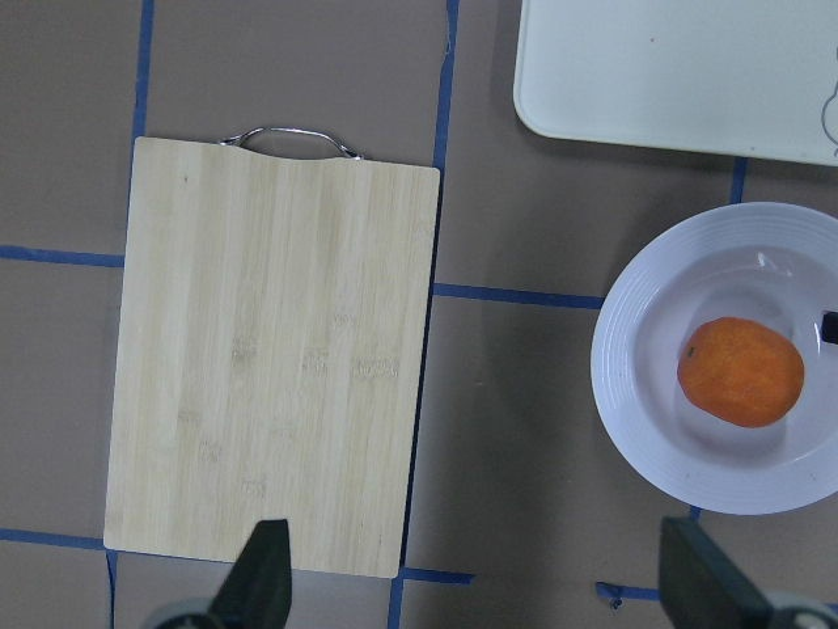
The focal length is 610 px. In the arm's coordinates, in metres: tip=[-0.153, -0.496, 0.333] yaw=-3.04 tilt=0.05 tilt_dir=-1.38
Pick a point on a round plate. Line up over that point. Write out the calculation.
Round plate: at (752, 261)
Where the gripper would land: (439, 363)
Offset right in the image ≈ 0.240 m
Offset up in the image ≈ 0.081 m
Image right, in the arm's axes = (cos(yaw), sin(yaw)) = (cos(-3.04), sin(-3.04)) = (-0.995, -0.101)
Image up, in the arm's axes = (-sin(yaw), cos(yaw)) = (0.101, -0.995)
Move = offset right × image right + offset up × image up = 0.240 × (-0.995, -0.101) + 0.081 × (0.101, -0.995) = (-0.231, -0.105) m
Goal = tip + move = (-0.153, -0.496) + (-0.231, -0.105) = (-0.384, -0.601) m
Length of the move = √((-0.231)² + (-0.105)²) = 0.254 m
Lined up to begin with (within 0.02 m)? 0.254 ≥ 0.02, so no
